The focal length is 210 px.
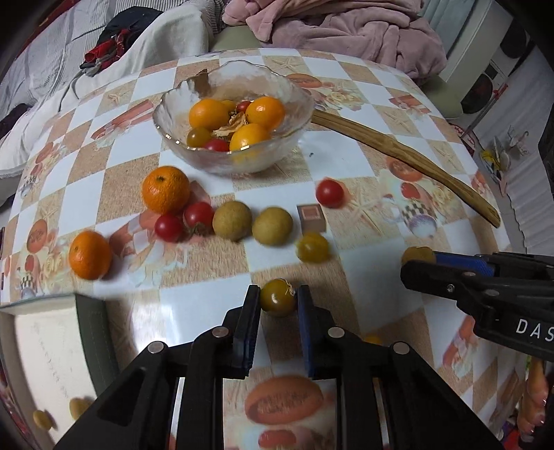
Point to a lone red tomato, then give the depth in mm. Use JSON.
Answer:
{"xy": [330, 192], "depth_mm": 151}

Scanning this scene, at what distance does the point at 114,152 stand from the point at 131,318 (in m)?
0.171

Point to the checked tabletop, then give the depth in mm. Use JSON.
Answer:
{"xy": [353, 263], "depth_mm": 151}

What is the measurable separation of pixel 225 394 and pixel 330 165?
200 millimetres

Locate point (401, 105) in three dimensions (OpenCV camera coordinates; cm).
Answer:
(19.3, -20.7, 25.0)

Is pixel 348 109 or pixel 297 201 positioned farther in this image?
pixel 348 109

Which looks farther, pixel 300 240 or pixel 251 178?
pixel 251 178

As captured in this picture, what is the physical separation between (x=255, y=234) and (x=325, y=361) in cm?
8.7

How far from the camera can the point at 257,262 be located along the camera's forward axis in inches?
5.67

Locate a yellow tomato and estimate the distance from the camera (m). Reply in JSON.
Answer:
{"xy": [277, 302], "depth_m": 0.109}

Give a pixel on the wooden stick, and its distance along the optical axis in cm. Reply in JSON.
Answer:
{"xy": [409, 154], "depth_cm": 19.3}

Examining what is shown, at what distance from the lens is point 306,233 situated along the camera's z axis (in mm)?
142

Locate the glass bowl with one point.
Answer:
(294, 93)

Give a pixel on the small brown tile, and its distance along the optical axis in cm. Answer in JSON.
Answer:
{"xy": [311, 217], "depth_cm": 16.1}

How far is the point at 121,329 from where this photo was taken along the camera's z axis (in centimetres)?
11.3

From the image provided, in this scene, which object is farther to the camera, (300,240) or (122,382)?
(300,240)

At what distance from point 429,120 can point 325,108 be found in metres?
0.200

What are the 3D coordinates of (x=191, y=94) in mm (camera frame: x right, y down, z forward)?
(-83, -136, 159)

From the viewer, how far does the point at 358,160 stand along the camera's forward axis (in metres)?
0.189

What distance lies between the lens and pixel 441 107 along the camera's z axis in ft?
1.656

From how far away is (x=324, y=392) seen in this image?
0.115 metres

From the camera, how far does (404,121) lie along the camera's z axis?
23.4 cm

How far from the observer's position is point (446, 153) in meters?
0.225
